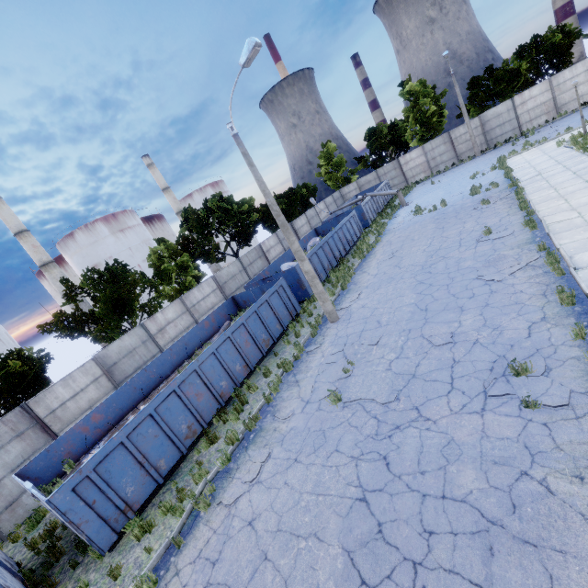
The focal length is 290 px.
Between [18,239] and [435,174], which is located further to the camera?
[18,239]

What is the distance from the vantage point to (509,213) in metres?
14.1

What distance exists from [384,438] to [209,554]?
4448 millimetres

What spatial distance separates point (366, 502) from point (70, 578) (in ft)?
26.8

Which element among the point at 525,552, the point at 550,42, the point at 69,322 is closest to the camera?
the point at 525,552

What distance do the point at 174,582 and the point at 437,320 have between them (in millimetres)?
9403

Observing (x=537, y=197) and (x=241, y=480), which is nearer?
(x=241, y=480)

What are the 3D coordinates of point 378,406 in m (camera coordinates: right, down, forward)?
(2.15, 2.88, 7.52)

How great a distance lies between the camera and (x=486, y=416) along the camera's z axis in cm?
587

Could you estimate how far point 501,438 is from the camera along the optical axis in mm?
5363

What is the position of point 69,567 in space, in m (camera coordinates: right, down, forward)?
(-6.08, 7.40, 7.96)

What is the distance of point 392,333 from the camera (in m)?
10.1

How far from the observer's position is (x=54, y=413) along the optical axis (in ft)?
41.1

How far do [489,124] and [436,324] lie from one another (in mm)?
32705

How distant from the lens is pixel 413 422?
21.6ft

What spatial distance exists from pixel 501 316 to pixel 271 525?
307 inches

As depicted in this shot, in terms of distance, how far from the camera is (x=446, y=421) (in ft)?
20.4

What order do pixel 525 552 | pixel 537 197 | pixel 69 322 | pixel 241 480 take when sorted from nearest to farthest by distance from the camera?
pixel 525 552 → pixel 241 480 → pixel 537 197 → pixel 69 322

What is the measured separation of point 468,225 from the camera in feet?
50.7

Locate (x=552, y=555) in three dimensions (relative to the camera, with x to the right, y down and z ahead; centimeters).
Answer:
(334, 338, 380)

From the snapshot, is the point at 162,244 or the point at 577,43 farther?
the point at 577,43

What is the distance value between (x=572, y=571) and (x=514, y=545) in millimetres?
583

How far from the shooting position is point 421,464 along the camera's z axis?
223 inches
